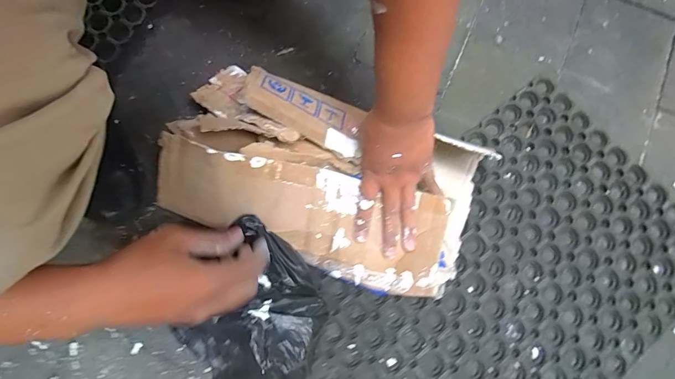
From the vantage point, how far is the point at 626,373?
47.6cm

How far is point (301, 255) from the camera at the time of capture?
46.2 cm

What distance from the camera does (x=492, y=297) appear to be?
494 mm

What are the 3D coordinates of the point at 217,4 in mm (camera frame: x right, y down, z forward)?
(-188, -290, 599)

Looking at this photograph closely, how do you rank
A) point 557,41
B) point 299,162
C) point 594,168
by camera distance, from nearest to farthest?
point 299,162 → point 594,168 → point 557,41

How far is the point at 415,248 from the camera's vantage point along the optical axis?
461mm

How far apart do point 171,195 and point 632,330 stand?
0.59m

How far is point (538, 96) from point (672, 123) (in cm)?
20.6

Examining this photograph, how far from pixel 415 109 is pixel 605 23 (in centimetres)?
46.5

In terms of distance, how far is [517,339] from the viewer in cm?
48.3

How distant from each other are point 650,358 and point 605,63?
0.43 metres

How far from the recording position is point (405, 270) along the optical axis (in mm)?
460

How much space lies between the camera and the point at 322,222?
1.468ft

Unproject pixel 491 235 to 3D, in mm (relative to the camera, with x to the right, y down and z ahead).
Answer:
(208, 61, 518)

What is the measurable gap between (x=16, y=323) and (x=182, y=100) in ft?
1.19

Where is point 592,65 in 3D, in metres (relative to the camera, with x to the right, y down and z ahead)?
(0.398, -0.193, 0.598)

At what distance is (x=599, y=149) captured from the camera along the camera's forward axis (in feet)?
1.82

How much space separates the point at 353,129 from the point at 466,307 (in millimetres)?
274

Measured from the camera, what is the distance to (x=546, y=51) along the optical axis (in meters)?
0.60

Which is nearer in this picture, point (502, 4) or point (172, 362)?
point (172, 362)

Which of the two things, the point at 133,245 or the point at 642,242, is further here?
the point at 642,242

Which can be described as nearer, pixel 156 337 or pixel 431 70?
pixel 431 70

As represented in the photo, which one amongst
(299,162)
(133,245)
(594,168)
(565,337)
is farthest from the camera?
(594,168)
